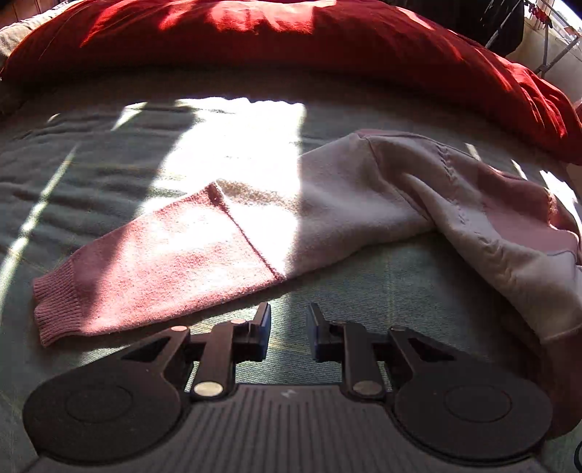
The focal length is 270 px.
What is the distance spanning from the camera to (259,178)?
0.269 m

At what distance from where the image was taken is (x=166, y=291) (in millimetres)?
199

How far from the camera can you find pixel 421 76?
1.289 ft

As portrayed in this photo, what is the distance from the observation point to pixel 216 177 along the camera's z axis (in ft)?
0.886

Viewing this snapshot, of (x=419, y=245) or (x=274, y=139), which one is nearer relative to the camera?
(x=419, y=245)

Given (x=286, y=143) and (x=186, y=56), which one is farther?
(x=186, y=56)

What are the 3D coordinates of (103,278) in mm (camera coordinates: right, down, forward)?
(-161, 29, 195)

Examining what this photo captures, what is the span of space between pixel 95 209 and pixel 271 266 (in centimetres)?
20.3

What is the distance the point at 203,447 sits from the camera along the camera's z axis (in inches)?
1.52

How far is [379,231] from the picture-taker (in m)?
0.237

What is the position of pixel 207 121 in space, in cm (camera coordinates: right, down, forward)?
(-10.9, -16.7, 32.6)

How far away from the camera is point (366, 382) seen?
63 mm

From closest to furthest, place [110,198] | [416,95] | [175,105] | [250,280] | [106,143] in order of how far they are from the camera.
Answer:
[250,280] < [110,198] < [106,143] < [175,105] < [416,95]

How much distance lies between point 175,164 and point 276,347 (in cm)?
22.3

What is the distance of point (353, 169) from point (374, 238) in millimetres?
86

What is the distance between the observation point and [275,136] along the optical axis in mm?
316

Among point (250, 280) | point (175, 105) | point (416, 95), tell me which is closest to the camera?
point (250, 280)

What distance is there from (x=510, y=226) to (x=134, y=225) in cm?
44.2

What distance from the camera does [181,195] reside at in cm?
25.4

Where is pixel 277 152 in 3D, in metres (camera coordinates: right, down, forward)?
(-0.012, -0.107, 0.300)

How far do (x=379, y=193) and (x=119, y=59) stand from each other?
0.556 metres

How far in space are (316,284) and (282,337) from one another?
5.1cm

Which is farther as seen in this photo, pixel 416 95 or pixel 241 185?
pixel 416 95
